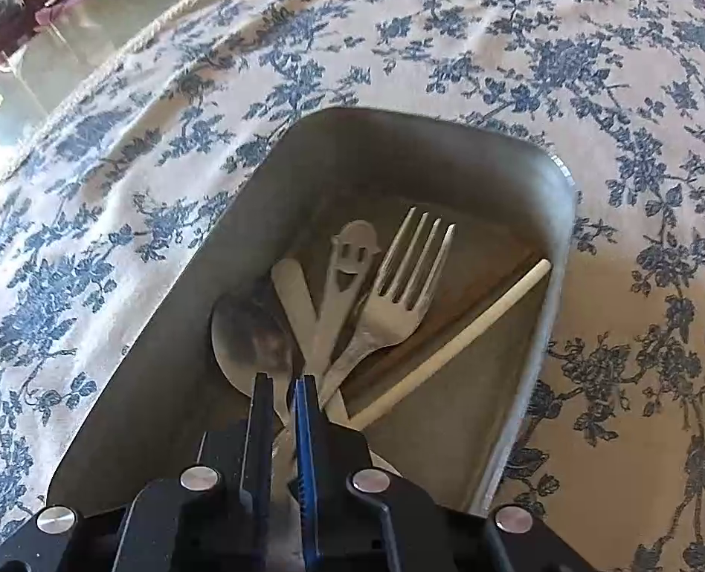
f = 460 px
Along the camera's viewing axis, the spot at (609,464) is 14.9 cm out.
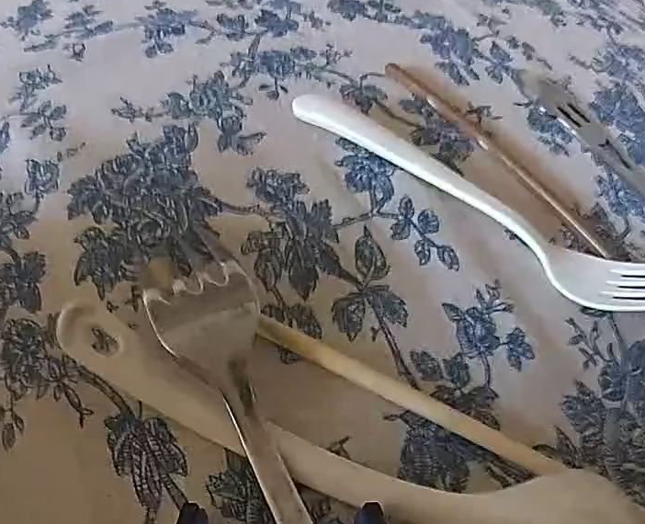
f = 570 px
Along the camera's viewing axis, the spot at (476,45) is 26.9 cm out.
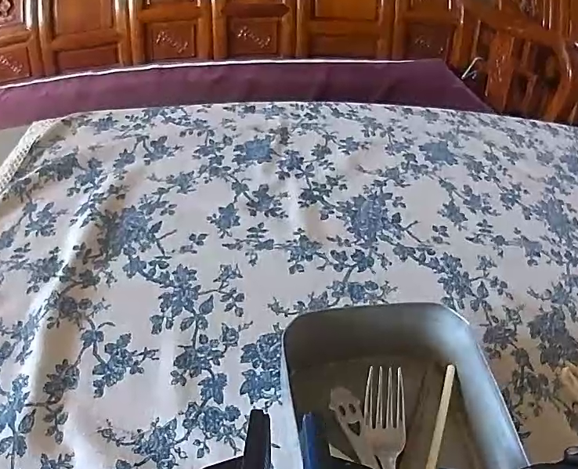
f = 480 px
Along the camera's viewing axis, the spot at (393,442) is 26.8 cm out.
